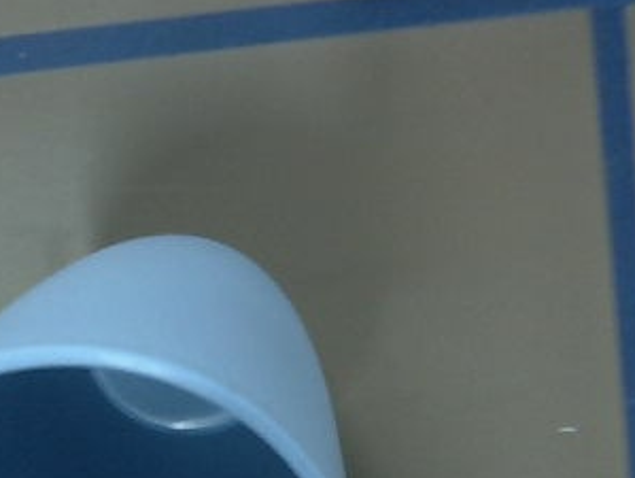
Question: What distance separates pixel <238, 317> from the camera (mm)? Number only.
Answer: 180

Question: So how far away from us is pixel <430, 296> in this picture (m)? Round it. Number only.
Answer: 0.25

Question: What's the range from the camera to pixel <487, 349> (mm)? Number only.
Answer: 255

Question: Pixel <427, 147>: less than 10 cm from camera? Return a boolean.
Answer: false

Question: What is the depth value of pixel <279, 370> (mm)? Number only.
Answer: 165

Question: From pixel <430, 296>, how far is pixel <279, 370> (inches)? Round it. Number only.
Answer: 4

